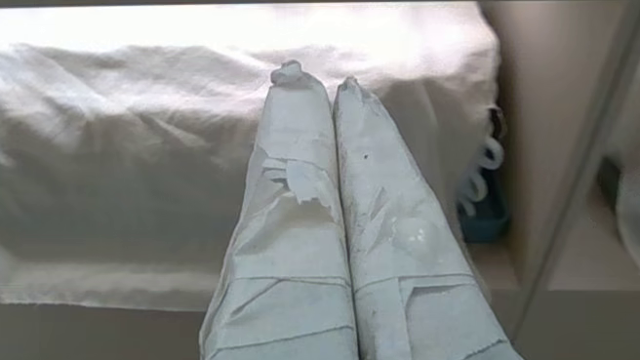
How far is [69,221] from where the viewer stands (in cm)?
78.9

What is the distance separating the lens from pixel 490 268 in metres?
0.81

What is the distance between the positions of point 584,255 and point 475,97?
0.865ft

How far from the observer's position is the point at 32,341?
0.86m

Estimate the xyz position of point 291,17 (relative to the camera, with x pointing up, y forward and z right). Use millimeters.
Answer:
(210, 805, -39)

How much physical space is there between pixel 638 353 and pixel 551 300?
19.5 cm

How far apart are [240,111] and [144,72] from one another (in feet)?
0.45

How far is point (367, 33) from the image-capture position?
31.14 inches

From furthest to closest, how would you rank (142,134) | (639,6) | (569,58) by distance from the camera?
(142,134) > (569,58) > (639,6)

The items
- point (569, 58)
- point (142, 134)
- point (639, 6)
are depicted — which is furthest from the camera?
point (142, 134)

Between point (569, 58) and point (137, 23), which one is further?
point (137, 23)

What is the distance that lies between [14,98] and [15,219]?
154mm

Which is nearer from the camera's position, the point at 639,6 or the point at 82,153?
the point at 639,6

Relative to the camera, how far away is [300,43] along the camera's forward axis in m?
0.79

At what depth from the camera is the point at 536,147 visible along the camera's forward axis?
2.385 ft

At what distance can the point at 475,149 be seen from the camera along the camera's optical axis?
30.40 inches

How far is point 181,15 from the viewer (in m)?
0.80

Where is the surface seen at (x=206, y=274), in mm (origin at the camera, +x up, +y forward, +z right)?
(-117, 789, -143)

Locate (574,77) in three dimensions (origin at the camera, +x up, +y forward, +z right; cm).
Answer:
(10.0, 62.5, 24.4)

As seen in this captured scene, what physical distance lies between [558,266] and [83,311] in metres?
0.60

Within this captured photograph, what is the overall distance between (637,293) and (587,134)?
0.966 feet

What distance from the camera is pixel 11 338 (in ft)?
2.78
